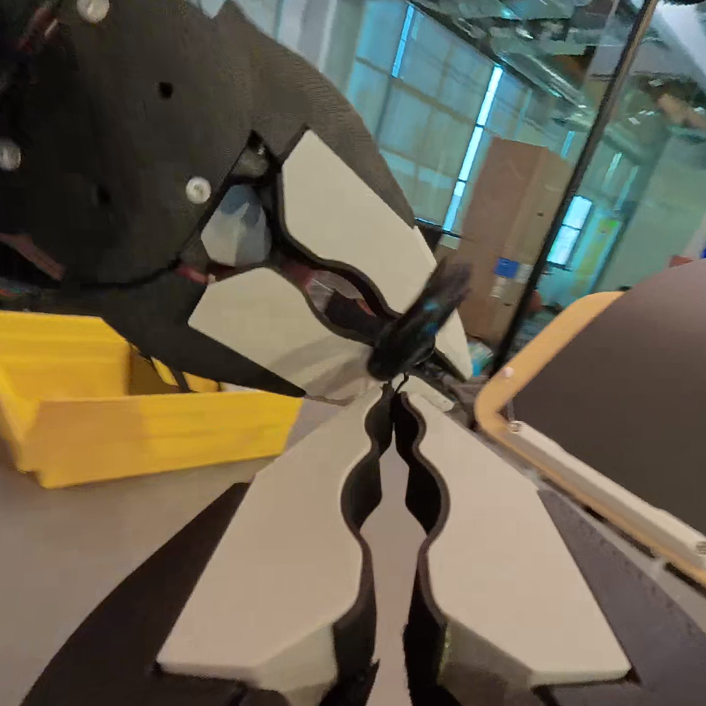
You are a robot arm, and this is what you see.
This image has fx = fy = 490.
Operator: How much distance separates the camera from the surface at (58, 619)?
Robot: 35.1 cm.
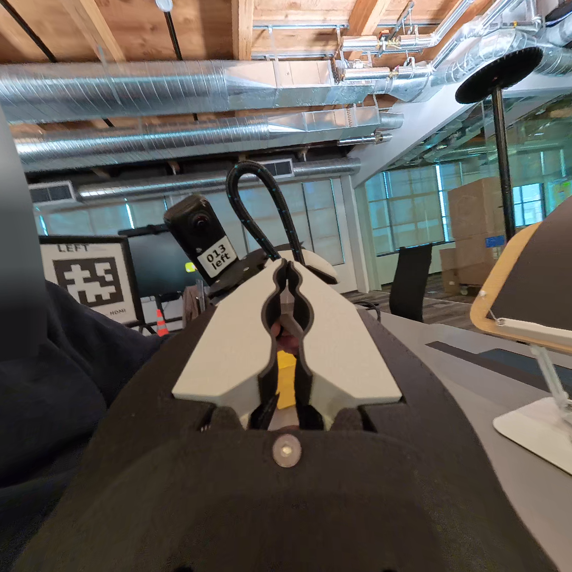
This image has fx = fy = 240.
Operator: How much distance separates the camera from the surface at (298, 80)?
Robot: 255.1 cm.
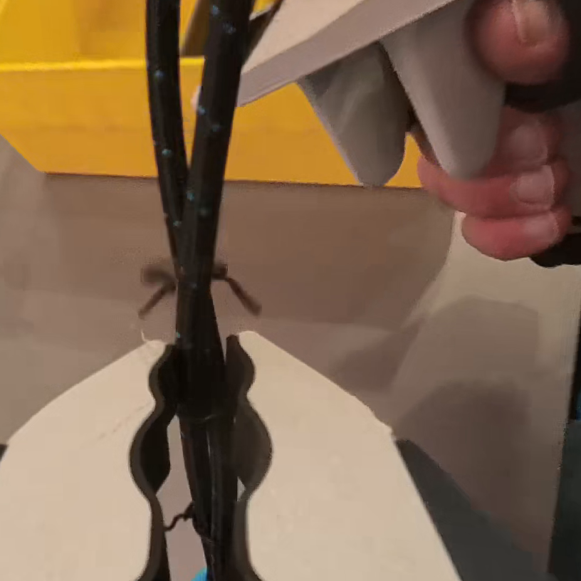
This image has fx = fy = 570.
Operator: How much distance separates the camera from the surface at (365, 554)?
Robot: 7.2 cm.
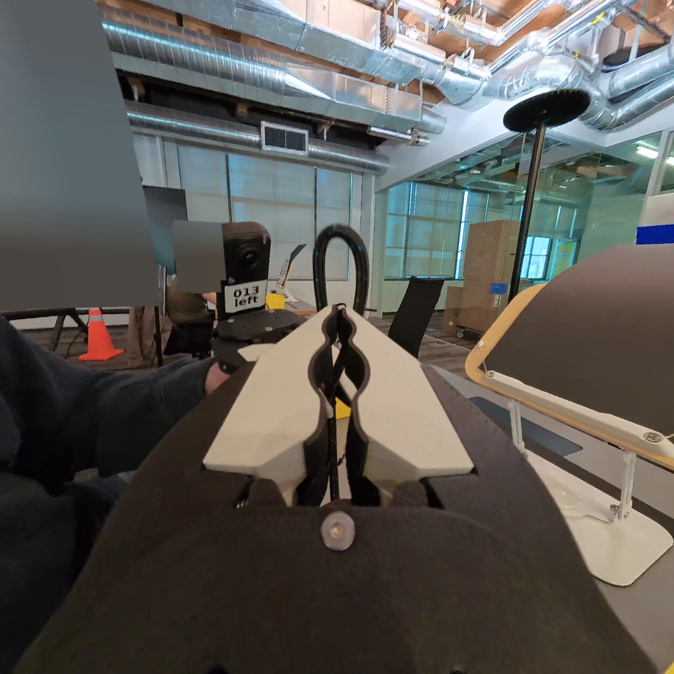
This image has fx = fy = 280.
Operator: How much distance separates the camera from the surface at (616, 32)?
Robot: 285.7 cm.
